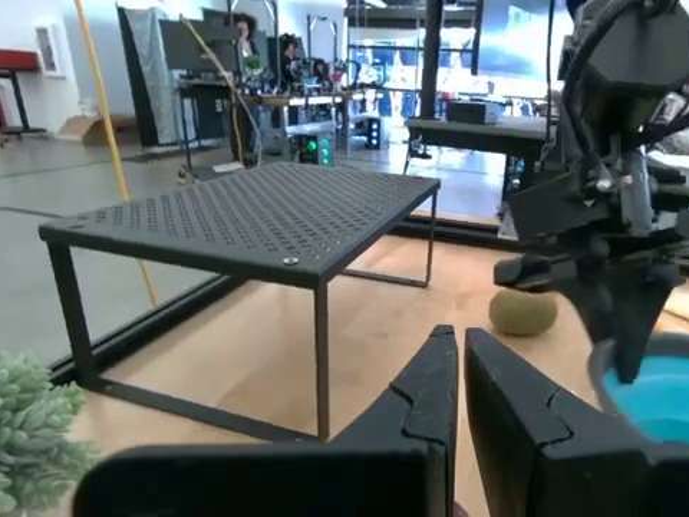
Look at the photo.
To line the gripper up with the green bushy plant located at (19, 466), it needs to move 17.5 cm left.
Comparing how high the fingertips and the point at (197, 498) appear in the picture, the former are higher.
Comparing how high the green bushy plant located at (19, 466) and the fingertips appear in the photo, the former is lower.
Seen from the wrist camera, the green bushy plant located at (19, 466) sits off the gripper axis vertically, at 8.9 cm down.
